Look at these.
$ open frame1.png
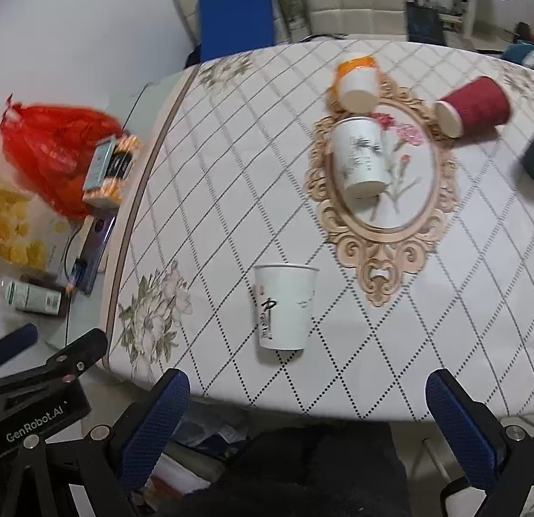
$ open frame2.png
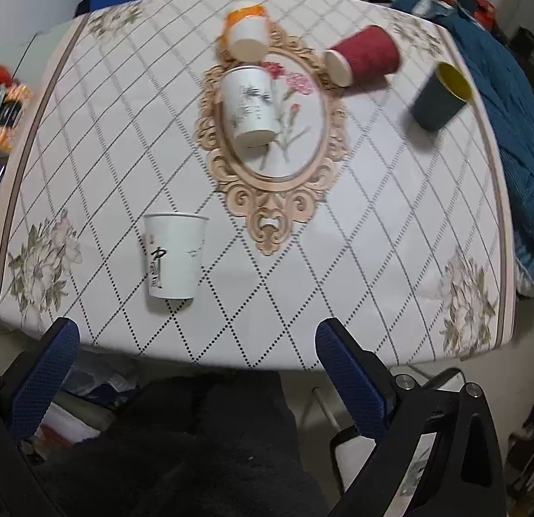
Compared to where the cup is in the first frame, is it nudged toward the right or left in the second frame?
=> left
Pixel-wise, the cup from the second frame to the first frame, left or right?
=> right
